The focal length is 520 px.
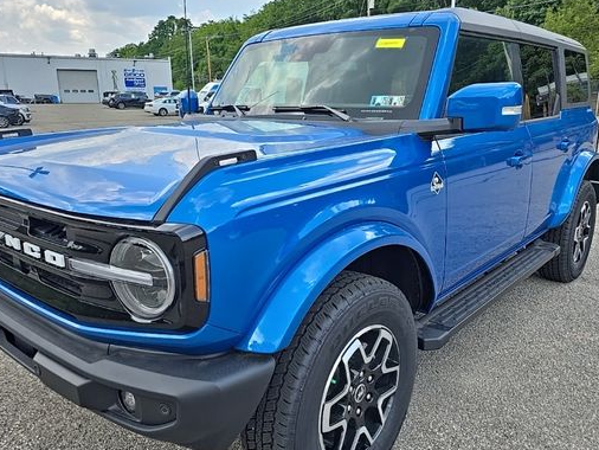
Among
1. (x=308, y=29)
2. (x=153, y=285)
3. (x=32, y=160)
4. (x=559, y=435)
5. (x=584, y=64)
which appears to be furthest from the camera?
(x=584, y=64)

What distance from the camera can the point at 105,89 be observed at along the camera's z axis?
7113 centimetres

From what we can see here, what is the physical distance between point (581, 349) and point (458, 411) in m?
1.19

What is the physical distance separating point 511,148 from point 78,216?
248 cm

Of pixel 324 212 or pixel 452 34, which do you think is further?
pixel 452 34

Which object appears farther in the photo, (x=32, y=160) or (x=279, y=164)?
(x=32, y=160)

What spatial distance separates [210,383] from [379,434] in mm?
958

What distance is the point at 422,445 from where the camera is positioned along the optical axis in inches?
93.5

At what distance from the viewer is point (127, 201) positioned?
1.58 m

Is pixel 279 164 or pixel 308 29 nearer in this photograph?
pixel 279 164

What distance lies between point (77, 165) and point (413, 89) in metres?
1.64

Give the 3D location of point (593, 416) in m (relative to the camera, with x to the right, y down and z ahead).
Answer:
(1.49, 0.97, 2.58)

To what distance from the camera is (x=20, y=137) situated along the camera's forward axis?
2703 millimetres

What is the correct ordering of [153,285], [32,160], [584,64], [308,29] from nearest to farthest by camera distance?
[153,285]
[32,160]
[308,29]
[584,64]

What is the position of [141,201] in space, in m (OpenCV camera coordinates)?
(-0.48, -0.07, 1.56)

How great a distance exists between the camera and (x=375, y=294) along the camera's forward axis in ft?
6.55

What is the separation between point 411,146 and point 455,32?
883mm

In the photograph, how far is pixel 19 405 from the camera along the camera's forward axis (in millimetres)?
2686

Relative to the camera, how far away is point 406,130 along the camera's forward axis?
232cm

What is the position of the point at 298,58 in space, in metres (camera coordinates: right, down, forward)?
(0.00, -1.01, 3.17)

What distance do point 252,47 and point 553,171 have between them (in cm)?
236

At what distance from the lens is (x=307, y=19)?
66.2 m

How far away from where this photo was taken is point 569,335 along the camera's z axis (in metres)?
3.47
